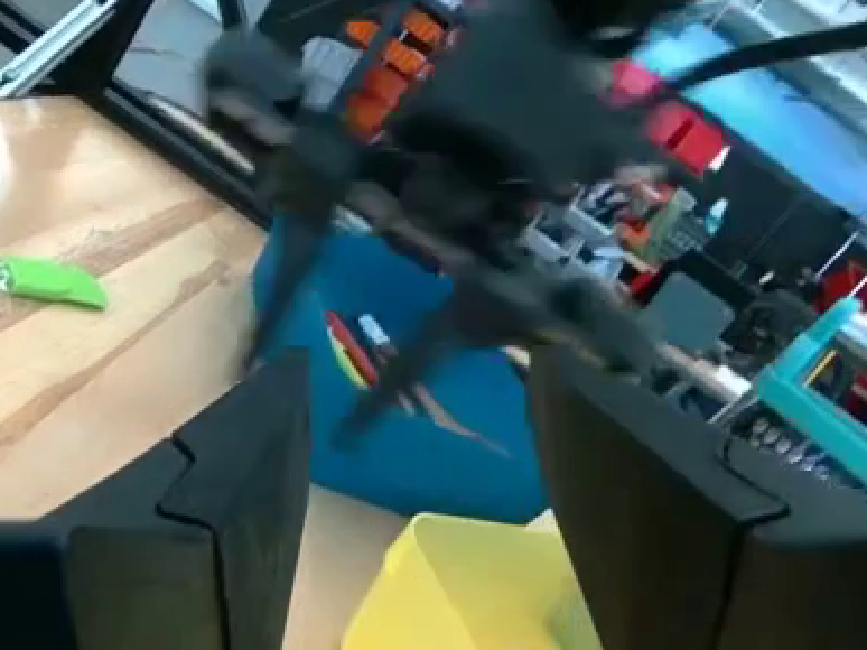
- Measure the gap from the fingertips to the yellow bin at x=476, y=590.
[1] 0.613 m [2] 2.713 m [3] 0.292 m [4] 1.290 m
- 3
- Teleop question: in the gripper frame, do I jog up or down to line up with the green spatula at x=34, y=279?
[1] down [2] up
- 1
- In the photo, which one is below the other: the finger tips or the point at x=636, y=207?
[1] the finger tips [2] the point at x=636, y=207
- 1
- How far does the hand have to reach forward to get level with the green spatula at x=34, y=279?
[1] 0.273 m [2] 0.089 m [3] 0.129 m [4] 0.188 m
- 1
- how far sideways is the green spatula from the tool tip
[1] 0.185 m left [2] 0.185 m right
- 1
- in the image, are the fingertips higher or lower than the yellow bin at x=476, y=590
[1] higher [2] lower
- 1
